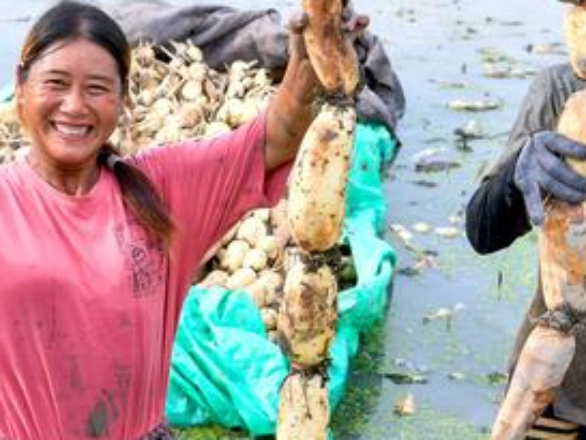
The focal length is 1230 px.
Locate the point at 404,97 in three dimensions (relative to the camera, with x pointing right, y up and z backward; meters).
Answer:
(0.63, 0.70, -6.94)

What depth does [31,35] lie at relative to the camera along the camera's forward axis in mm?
2070

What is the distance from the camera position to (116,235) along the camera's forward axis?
210 centimetres

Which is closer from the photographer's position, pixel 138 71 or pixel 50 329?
pixel 50 329

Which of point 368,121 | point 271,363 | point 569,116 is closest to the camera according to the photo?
point 569,116

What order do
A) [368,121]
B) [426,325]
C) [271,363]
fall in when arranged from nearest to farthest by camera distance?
1. [271,363]
2. [426,325]
3. [368,121]

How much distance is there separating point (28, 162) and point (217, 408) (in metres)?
1.84

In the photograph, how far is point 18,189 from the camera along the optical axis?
2.10 m

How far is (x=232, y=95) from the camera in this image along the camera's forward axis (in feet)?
18.5

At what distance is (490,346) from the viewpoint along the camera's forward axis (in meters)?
4.52

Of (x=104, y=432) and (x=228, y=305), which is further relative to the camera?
(x=228, y=305)

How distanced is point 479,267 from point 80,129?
3317 millimetres

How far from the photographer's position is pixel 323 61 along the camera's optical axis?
195 centimetres

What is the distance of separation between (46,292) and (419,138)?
4768mm

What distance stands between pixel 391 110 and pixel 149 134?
5.31 feet

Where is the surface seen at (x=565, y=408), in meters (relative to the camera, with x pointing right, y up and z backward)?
(0.52, -0.36, -2.35)

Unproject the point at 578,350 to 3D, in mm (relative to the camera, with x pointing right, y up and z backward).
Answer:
(543, -249, -2332)

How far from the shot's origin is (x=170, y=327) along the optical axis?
226 cm

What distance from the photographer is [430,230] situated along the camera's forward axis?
545cm

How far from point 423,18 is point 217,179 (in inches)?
284

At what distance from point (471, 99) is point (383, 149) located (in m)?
1.55

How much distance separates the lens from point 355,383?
423 cm
